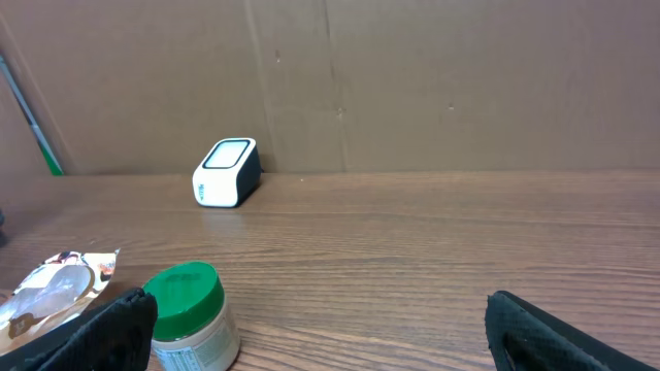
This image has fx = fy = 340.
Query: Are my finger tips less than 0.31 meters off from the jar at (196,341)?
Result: yes
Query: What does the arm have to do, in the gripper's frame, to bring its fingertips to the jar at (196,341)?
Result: left 0.103 meters / down 0.149 meters / forward 0.113 meters
